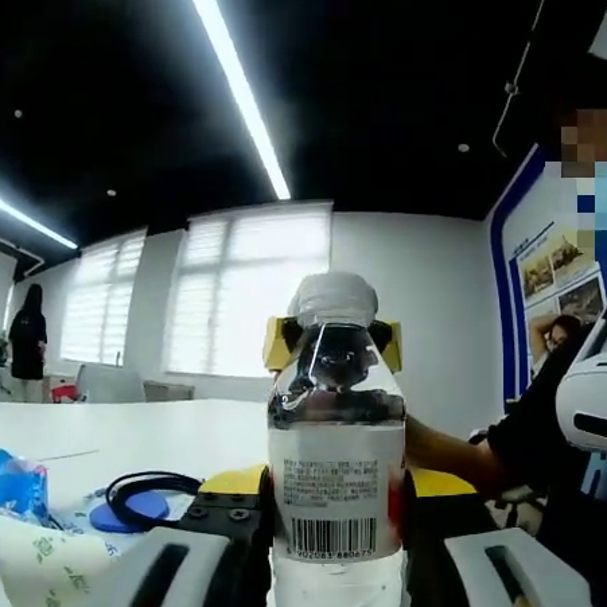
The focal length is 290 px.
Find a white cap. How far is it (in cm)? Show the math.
Location: (335, 295)
Edges: (332, 272), (333, 319)
Apparent span = sqrt((333 - 332)^2 + (319 - 272)^2) = 47 px
Actual span: about 1.8 cm
Depth = focal length * actual span / apparent span = 290 * 1.8 / 47 = 11.1 cm
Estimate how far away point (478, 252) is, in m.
2.418
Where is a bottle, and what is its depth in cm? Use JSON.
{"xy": [335, 405], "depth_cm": 8.6}
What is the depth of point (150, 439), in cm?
51.3
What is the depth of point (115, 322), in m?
2.504
